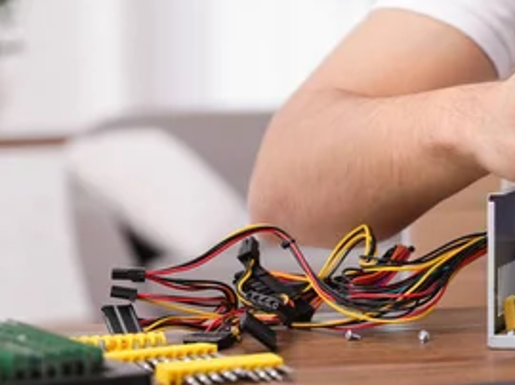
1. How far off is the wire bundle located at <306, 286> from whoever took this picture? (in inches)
Looks like 59 in.
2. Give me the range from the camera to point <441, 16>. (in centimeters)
Looks like 189 cm.
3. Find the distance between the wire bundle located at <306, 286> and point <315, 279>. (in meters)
Around 0.02 m.
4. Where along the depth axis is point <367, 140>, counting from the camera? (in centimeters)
The depth is 172 cm.
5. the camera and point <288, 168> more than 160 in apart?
no
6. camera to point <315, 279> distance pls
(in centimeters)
Approximately 148 cm.
